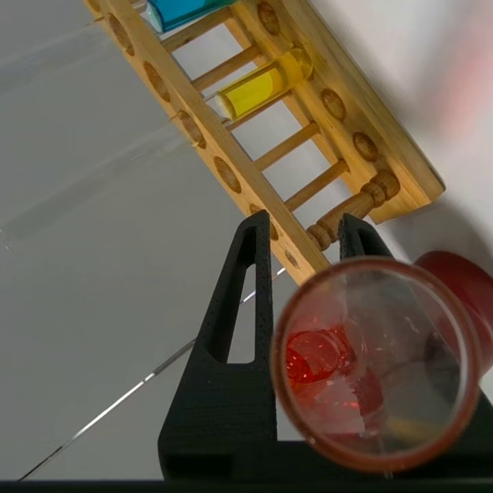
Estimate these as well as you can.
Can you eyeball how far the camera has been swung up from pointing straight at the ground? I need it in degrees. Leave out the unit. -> 77
